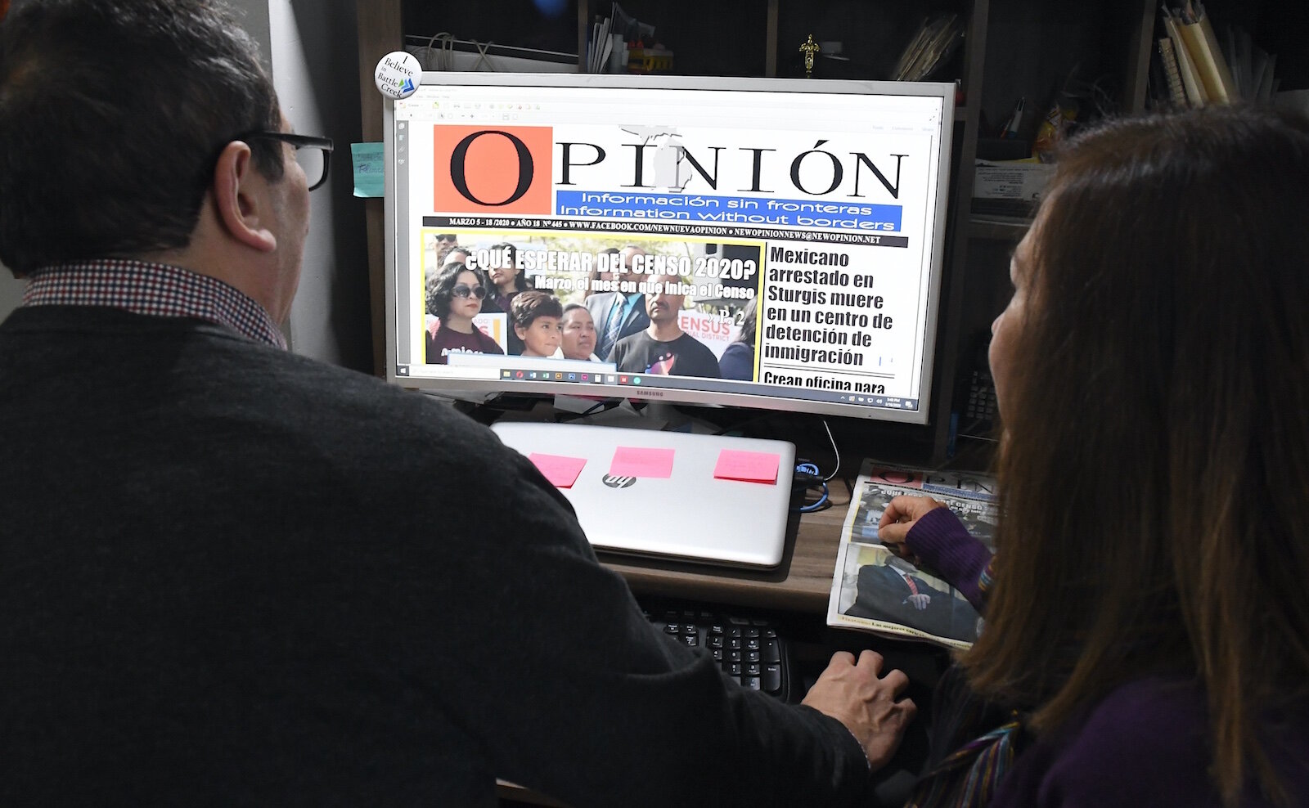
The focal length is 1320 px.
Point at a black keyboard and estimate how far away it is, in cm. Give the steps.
Location: (730, 644)
Edges: (643, 603), (793, 677)
Size in pixels = √((793 − 643)² + (677 − 603)²) = 167 px
True size ≈ 14.2 cm
Distance = focal length × true size / size in pixels = 1320 × 14.2 / 167 = 112.2 cm
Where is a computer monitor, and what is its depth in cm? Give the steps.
Location: (667, 238)
Edges: (389, 231), (942, 250)
Size in pixels = √((942 − 389)² + (250 − 231)²) = 553 px
True size ≈ 53.2 cm
Distance = focal length × true size / size in pixels = 1320 × 53.2 / 553 = 127.0 cm
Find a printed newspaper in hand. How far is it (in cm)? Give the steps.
Location: (896, 578)
Edges: (887, 635), (931, 472)
Size in pixels = √((931 − 887)² + (635 − 472)²) = 169 px
True size ≈ 14.4 cm
Distance = focal length × true size / size in pixels = 1320 × 14.4 / 169 = 112.5 cm
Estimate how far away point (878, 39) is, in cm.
145.1
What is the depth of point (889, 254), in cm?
123.6
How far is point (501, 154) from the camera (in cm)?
127.8
